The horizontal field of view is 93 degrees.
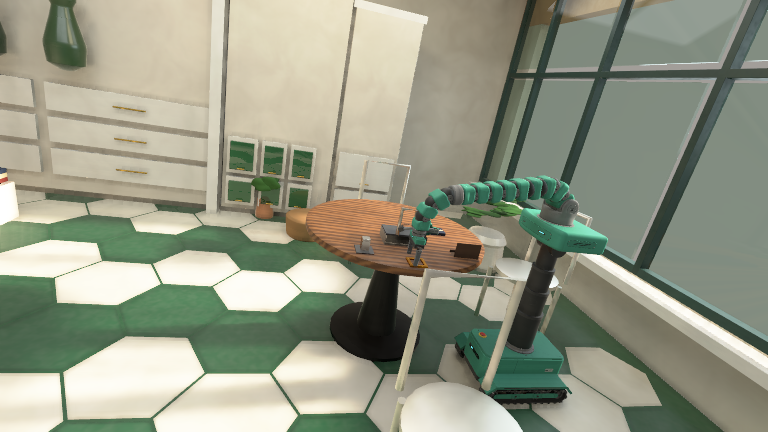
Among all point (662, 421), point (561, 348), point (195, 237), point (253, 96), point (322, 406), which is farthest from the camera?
point (253, 96)

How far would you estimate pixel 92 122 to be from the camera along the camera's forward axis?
3308mm

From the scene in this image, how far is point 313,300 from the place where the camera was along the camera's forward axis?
2.620 m

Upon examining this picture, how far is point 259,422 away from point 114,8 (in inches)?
136.26

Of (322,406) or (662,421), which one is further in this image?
(662,421)

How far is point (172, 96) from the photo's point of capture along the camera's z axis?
11.075ft

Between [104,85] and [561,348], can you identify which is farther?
[104,85]

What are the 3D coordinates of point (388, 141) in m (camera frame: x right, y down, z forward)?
(0.048, -0.792, 3.904)

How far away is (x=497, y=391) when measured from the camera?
196.6 cm

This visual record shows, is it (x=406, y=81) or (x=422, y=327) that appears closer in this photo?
(x=422, y=327)

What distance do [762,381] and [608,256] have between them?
3.824 feet

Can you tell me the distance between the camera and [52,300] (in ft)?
7.004

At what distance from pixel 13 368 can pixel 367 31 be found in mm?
3417

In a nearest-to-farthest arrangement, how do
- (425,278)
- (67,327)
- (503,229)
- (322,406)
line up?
1. (425,278)
2. (322,406)
3. (67,327)
4. (503,229)

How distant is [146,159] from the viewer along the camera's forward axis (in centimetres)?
350.7

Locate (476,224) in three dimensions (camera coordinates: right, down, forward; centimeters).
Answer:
(128.6, 11.8, 510.7)

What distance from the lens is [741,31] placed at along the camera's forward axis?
2.109 metres

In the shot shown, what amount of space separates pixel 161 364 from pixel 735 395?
10.341 ft

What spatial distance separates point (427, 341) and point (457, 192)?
1.213 m

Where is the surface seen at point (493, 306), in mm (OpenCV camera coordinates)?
(897, 742, 3011)

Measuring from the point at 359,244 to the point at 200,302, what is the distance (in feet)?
4.092

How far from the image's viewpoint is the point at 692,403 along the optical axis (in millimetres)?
2314

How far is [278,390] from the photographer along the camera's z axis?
182.5cm
